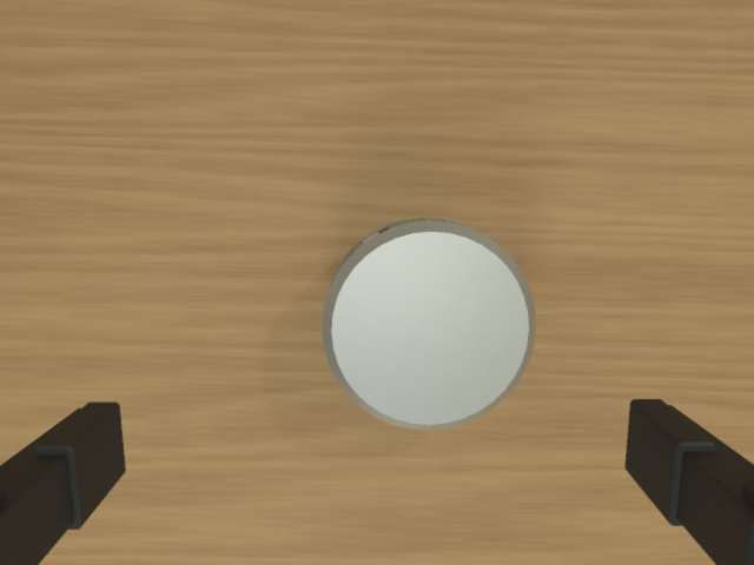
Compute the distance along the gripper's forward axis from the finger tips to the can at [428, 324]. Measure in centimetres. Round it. 11
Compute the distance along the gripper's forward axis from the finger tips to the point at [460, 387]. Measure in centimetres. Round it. 11
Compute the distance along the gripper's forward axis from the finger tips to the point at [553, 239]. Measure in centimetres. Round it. 14
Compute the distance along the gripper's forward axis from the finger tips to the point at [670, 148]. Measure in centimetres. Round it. 15
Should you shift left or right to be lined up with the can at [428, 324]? right
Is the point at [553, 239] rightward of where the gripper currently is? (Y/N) Y
